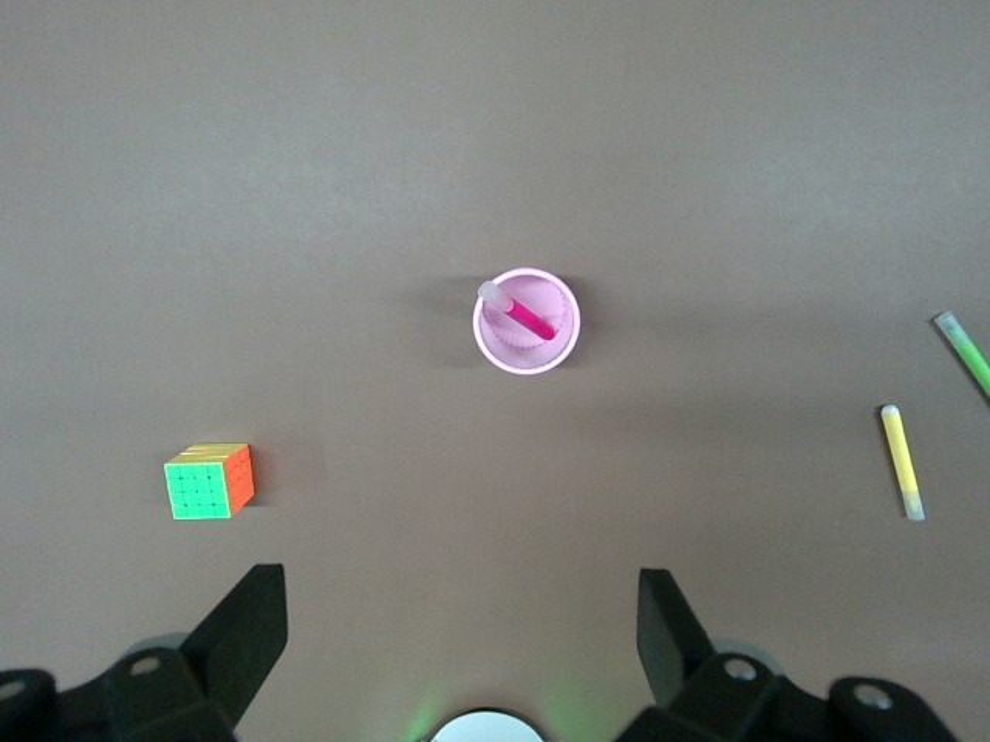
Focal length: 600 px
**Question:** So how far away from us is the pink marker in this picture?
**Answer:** It's roughly 49.2 cm from the lens.

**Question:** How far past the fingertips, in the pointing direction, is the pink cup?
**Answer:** Roughly 42.9 cm ahead of the tips.

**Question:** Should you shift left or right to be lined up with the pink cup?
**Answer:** It's right for the pink cup.

